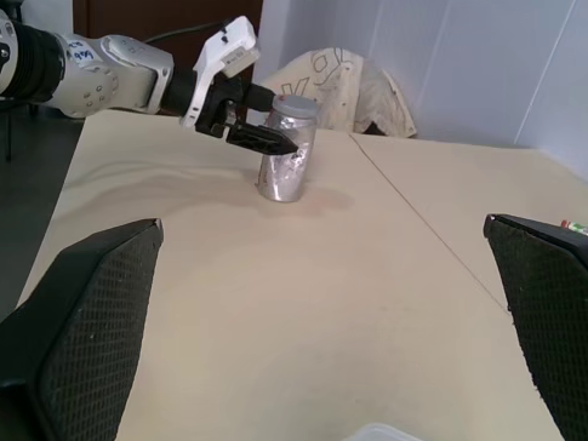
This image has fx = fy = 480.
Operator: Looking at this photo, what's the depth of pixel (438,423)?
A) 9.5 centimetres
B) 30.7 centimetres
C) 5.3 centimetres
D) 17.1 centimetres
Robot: B
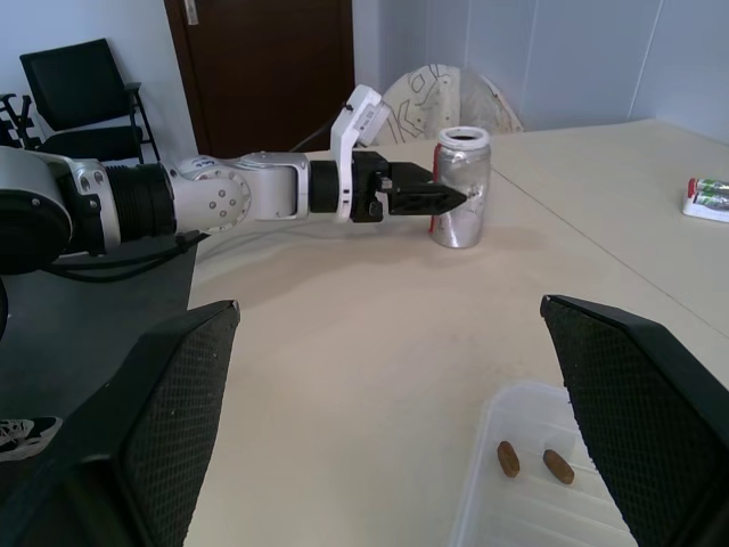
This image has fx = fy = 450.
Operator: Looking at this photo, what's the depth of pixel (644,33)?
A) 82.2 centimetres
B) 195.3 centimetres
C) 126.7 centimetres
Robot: A
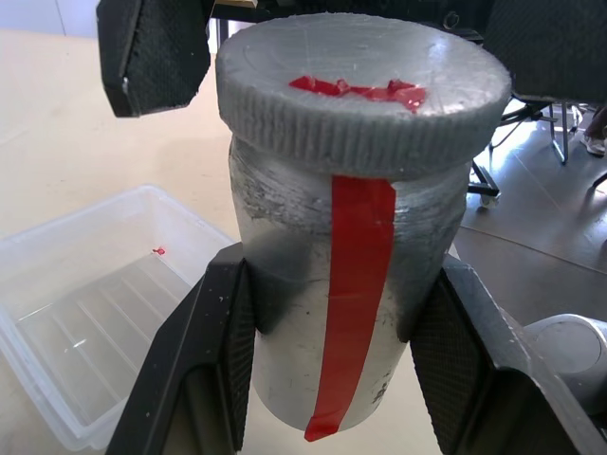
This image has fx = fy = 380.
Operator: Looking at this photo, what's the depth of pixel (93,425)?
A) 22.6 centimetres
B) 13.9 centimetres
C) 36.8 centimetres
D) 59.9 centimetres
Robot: B
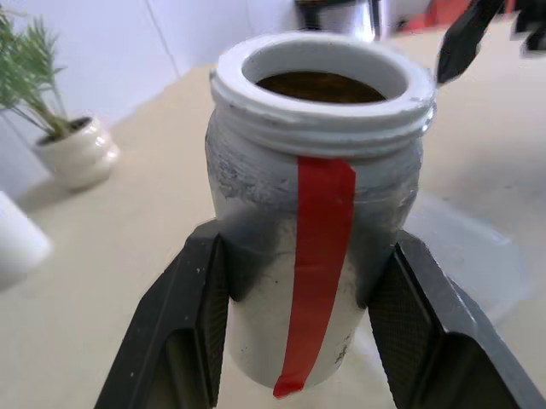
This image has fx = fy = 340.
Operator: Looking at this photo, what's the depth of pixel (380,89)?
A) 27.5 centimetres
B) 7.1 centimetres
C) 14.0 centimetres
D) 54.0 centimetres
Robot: B
